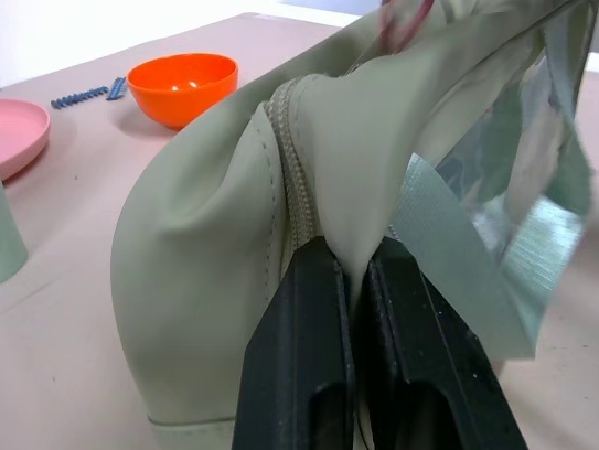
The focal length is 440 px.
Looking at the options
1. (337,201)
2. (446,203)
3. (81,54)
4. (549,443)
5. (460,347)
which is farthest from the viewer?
(81,54)

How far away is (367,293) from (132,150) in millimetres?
390

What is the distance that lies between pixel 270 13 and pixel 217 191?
0.863m

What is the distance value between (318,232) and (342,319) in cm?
3.5

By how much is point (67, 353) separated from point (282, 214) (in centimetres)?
19.3

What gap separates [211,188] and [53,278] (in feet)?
0.745

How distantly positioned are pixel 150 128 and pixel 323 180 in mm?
403

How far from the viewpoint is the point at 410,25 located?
11.0 centimetres

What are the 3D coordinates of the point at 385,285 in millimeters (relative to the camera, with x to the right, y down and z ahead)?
(14, 9, 69)

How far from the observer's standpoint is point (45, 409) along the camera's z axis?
0.679 feet

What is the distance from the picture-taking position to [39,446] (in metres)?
0.193

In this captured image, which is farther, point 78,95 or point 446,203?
point 78,95

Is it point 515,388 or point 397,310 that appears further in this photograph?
point 515,388

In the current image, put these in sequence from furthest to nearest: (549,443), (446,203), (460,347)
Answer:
(549,443) > (446,203) > (460,347)

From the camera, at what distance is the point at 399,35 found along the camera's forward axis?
112 mm

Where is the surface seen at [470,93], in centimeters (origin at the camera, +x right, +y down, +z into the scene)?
(5.0, -3.8, 12.6)

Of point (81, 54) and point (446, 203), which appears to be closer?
point (446, 203)

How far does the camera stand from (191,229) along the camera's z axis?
98 mm

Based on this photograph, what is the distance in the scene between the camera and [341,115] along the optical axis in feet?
0.295

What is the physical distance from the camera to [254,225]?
0.328 feet

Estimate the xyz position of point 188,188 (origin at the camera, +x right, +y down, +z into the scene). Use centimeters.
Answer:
(-2.6, -0.9, 10.3)

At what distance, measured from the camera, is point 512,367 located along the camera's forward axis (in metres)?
0.214

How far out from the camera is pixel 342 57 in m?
0.129
